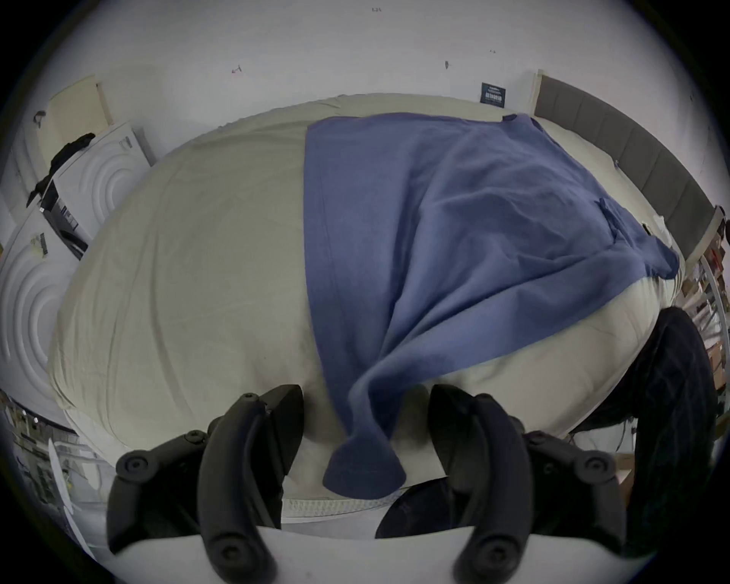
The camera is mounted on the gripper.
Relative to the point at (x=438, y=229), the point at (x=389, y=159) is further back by 2.0 inches.
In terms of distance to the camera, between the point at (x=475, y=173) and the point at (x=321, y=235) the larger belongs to the point at (x=475, y=173).
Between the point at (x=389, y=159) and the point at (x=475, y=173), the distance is 4.3 inches.
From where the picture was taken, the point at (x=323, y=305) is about 5.6 inches away.
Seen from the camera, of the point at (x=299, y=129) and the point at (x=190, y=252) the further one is the point at (x=299, y=129).
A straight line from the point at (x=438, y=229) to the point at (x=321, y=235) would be 4.1 inches long.
